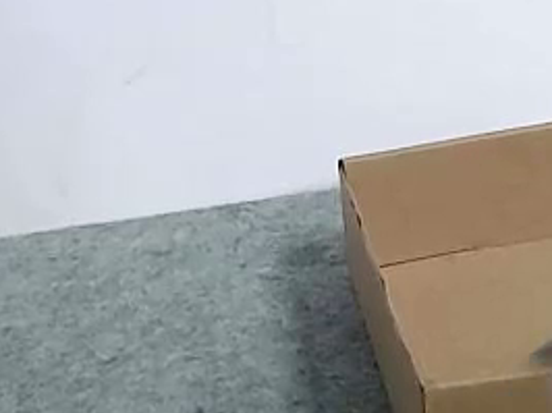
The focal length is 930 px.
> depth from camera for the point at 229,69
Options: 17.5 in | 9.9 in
17.5 in
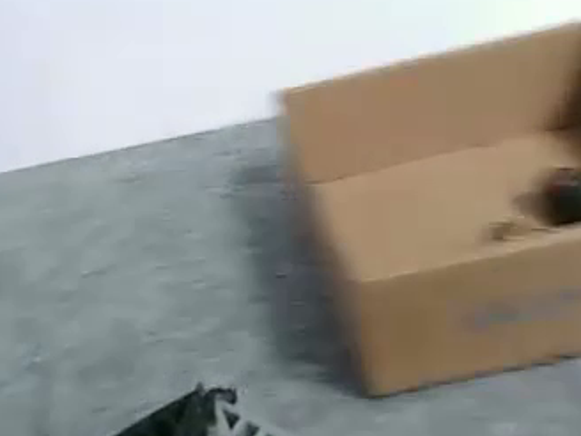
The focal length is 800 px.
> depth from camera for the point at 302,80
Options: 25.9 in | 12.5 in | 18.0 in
18.0 in
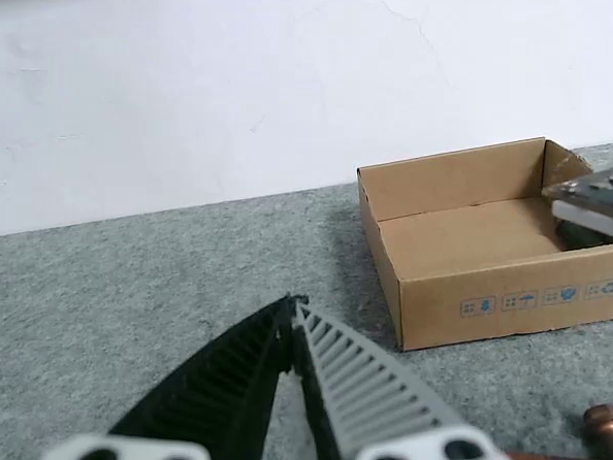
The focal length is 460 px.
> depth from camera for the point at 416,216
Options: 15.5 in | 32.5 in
15.5 in
